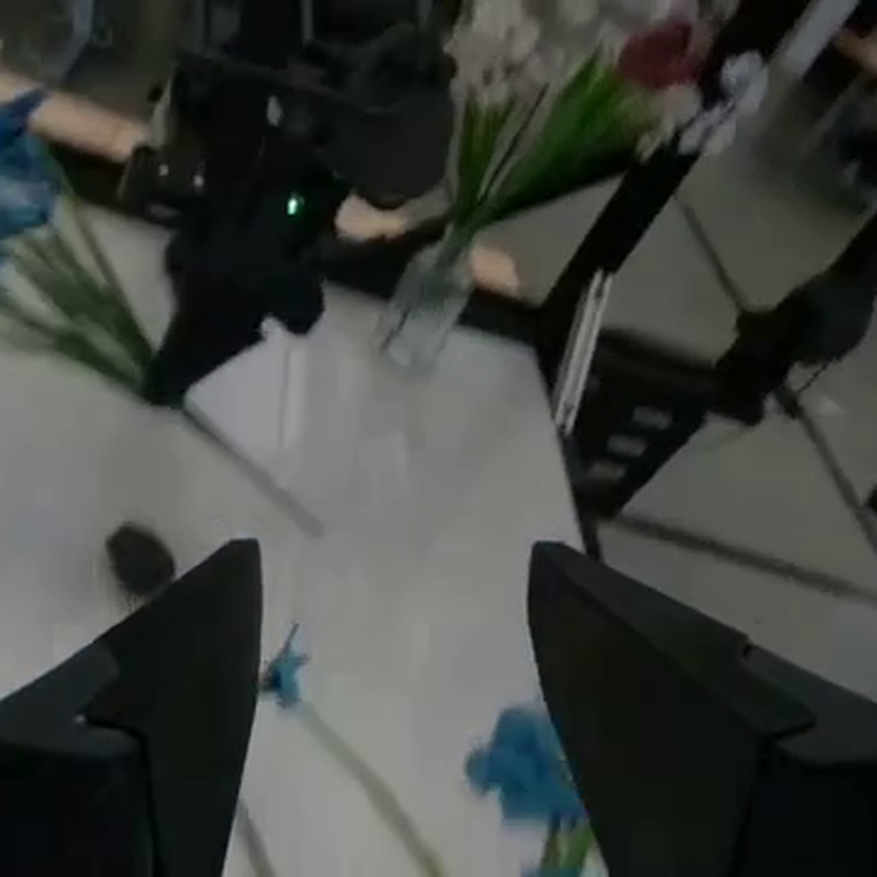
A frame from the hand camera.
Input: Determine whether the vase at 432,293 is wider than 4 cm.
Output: Yes.
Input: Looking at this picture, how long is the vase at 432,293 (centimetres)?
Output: Somewhere around 13.1 cm.
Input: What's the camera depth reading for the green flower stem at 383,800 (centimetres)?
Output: Looks like 44.0 cm.
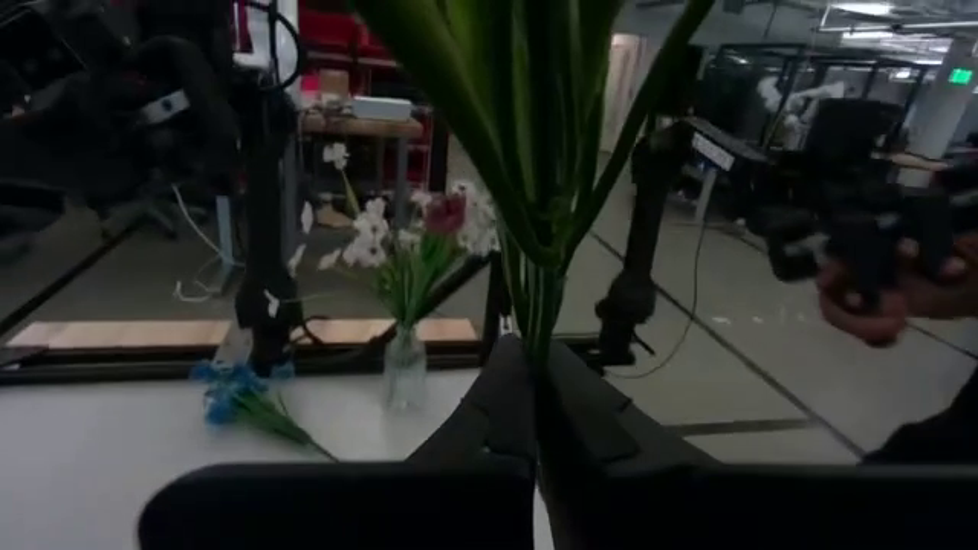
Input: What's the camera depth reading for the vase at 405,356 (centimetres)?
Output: Looks like 72.6 cm.
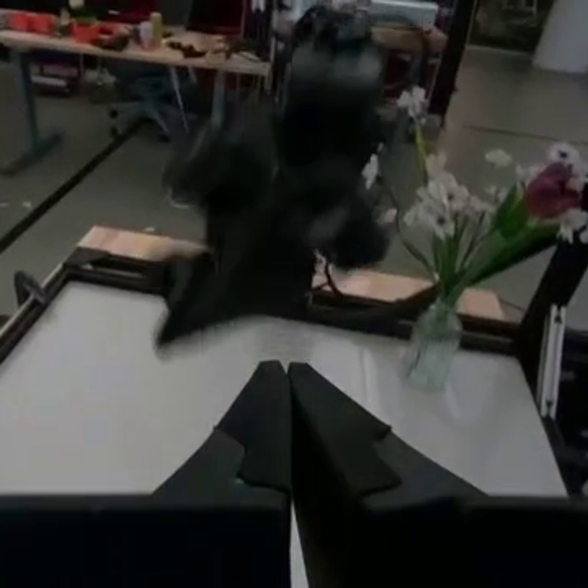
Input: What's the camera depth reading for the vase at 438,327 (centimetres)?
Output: Looks like 70.0 cm.
